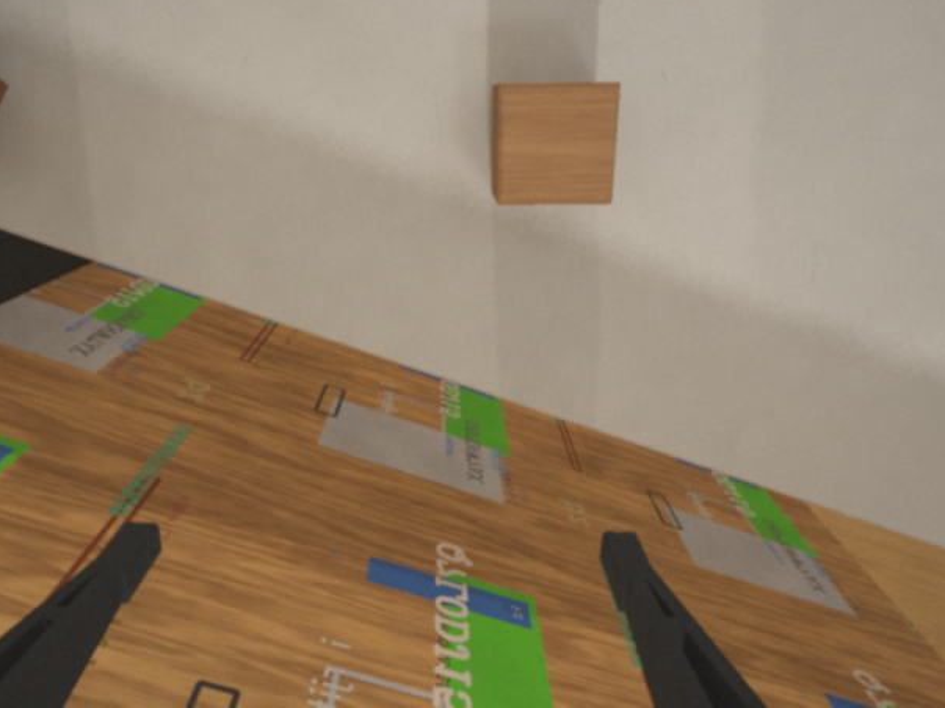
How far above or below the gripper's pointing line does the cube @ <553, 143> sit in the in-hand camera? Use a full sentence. Relative to where the jaws point in the wrist view, the cube @ <553, 143> is 7.2cm up.
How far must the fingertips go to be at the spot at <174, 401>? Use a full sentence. The gap between the jaw tips and the spot at <174, 401> is about 39.8cm.
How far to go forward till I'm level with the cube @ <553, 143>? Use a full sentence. To be level with the cube @ <553, 143>, the gripper must still advance 11.6cm.
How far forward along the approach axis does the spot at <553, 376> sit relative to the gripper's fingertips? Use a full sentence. Along the gripper's pointing direction, the spot at <553, 376> lies ahead of the fingertips by 15.8cm.
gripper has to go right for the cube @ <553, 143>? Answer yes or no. Yes
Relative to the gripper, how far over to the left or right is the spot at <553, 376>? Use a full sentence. Taken left-right from the claw, the spot at <553, 376> is located 6.2cm right.
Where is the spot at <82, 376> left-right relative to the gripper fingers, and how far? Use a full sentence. Relative to the jaws, the side-to-side position of the spot at <82, 376> is 24.6cm left.
